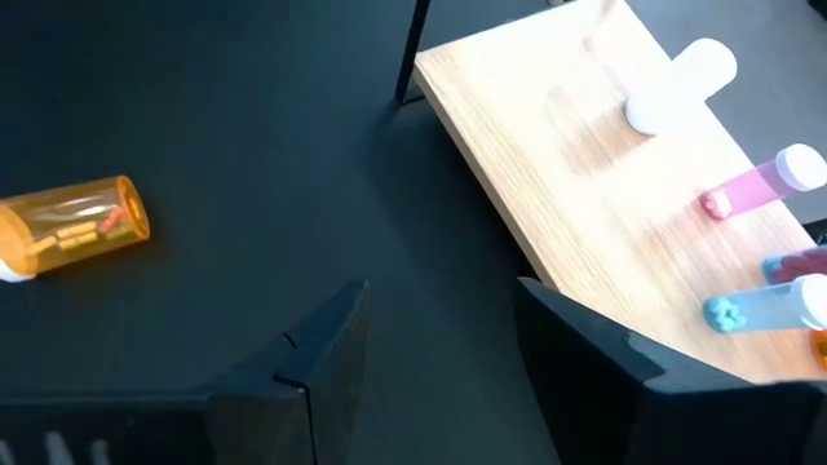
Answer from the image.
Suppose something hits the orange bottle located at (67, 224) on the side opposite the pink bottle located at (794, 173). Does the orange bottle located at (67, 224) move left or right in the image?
right
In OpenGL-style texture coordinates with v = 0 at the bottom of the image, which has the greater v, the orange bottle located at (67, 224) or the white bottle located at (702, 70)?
the white bottle
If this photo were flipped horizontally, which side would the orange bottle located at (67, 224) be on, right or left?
right
